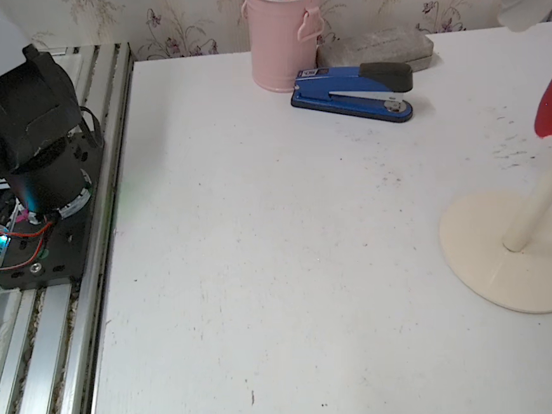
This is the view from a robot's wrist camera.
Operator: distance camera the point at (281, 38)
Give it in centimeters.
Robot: Close to 53.6 centimeters.
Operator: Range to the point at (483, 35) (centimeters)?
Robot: Maybe 68.3 centimeters.
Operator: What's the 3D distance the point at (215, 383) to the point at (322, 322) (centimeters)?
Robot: 9.9 centimeters
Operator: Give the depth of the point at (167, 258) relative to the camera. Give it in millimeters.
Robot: Roughly 413 millimeters.
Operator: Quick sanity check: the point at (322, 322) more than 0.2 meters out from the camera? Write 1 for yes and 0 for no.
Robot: 1
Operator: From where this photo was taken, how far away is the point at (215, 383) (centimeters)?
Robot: 33.3 centimeters.
